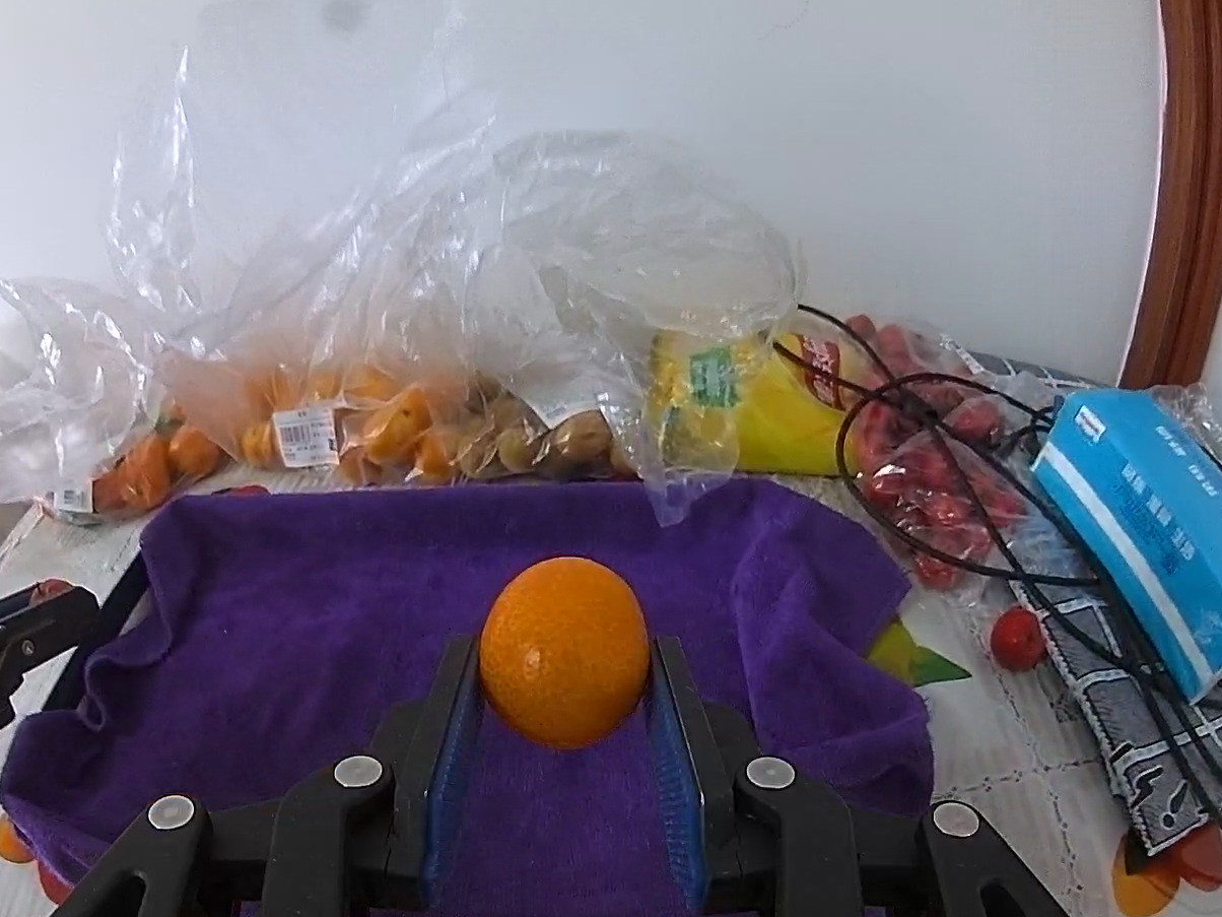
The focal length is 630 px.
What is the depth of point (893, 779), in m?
0.154
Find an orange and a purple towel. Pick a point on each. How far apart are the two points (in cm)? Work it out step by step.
Orange: at (565, 636), depth: about 10.4 cm
Purple towel: at (295, 617), depth: about 27.9 cm
Difference in the image plane: about 13.5 cm
Depth difference = 27.9 - 10.4 = 17.5 cm
Distance = sqrt(difference in the image plane^2 + depth difference^2) = sqrt(13.5^2 + 17.5^2) = 22.1 cm
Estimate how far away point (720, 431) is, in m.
0.302
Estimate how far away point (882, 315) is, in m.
0.399
